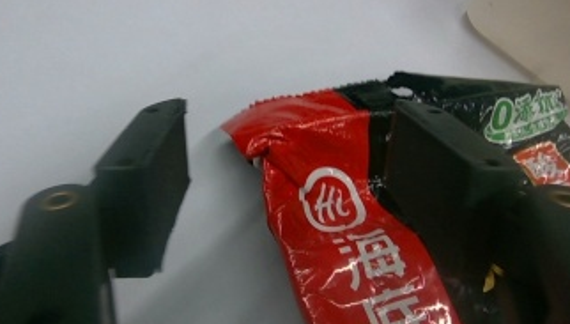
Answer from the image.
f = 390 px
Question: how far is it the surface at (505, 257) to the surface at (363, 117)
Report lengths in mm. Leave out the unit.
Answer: 73

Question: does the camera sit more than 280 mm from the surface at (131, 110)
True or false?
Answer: false

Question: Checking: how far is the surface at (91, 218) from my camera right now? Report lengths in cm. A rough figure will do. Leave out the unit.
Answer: 7

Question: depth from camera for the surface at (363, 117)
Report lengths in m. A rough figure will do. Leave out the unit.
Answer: 0.14

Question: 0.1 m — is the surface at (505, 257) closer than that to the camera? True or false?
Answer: true

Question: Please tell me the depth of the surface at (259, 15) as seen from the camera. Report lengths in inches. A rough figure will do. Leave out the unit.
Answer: 8

